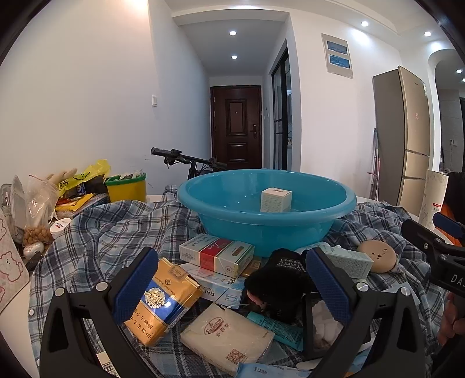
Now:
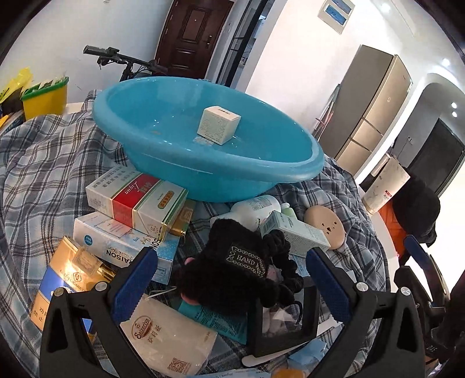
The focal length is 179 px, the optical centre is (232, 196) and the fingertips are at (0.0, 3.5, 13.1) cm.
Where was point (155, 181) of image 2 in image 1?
[229, 242]
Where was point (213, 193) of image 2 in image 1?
[274, 246]
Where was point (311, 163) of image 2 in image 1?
[344, 204]
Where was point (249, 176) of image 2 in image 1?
[299, 225]
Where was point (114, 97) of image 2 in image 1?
[191, 189]
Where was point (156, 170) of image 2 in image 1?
[230, 233]
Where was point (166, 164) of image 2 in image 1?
[237, 224]
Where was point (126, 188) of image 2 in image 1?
[209, 246]
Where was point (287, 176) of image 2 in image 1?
[327, 217]
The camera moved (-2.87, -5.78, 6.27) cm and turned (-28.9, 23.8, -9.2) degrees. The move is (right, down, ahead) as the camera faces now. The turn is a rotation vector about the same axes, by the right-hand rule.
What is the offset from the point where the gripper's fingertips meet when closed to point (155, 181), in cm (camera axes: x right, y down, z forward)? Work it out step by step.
In image 1: (229, 242)
Lens distortion: small
Without the rotation = (229, 242) rotated by (28.9, -23.8, 9.2) degrees = (147, 141)
Parallax in y = 141 - 181 = -40 px
Pixels from centre = 141 - 196 = -55 px
Depth = (focal length × move down - pixels from centre × move ahead) / parallax = (179 × (-5.78) - (-55) × 6.27) / (-40) = (-1034.62 - (-344.85)) / (-40) = -689.77 / (-40) = 17.2 cm
Right of the camera ≈ -7.9 cm
Down from the camera ≈ -1.5 cm
From the fingertips = (right, down, depth) - fingertips = (-7.9, -1.5, 17.2) - (0.0, 3.5, 13.1) = (-7.9, -5.0, 4.1) cm
Between the fingers? no
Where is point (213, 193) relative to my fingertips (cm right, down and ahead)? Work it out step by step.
In image 1: (274, 246)
Lens distortion: small
Without the rotation = (274, 246) rotated by (28.9, -23.8, 9.2) degrees = (196, 153)
Parallax in y = 153 - 193 = -40 px
Pixels from centre = 153 - 196 = -43 px
Depth = (focal length × move down - pixels from centre × move ahead) / parallax = (179 × (-5.78) - (-43) × 6.27) / (-40) = (-1034.62 - (-269.61)) / (-40) = -765.01 / (-40) = 19.1 cm
Right of the camera = (x - centre x) × depth / focal length = (213 - 232) × 19.1 / 179 = -2.0 cm
Down from the camera = (y - centre y) × depth / focal length = (193 - 196) × 19.1 / 179 = -0.3 cm
From the fingertips = (right, down, depth) - fingertips = (-2.0, -0.3, 19.1) - (0.0, 3.5, 13.1) = (-2.0, -3.8, 6.0) cm
Between the fingers? no
